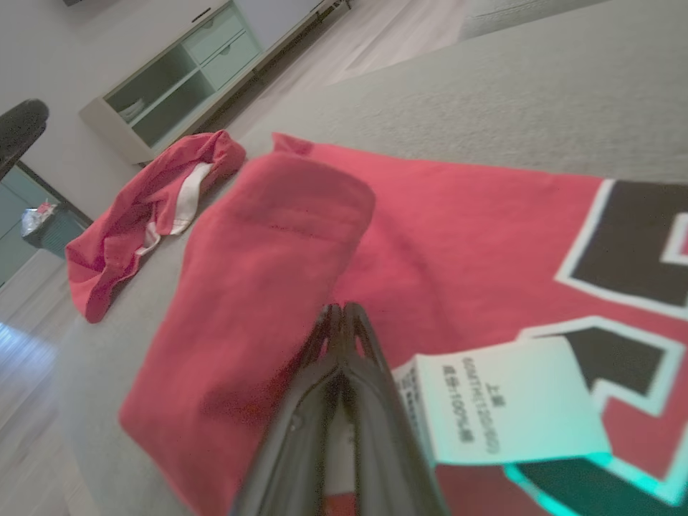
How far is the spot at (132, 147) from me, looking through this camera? Roughly 192.2 centimetres.
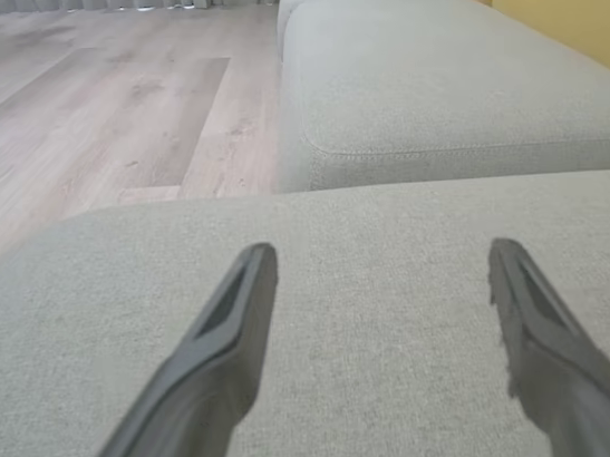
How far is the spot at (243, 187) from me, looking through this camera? Roughly 132.9 centimetres.
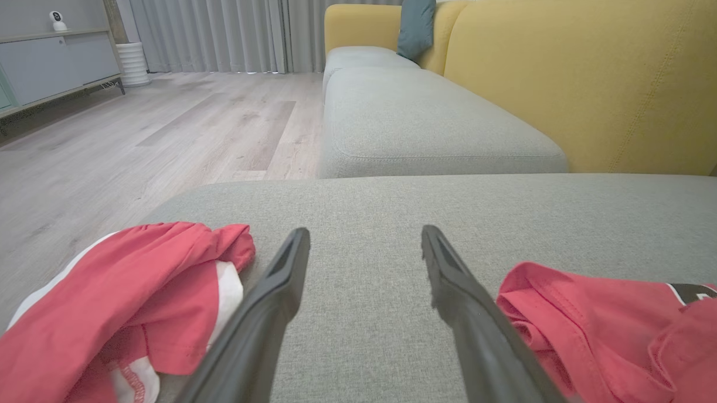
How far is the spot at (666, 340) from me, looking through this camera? Roughly 15.0 centimetres.
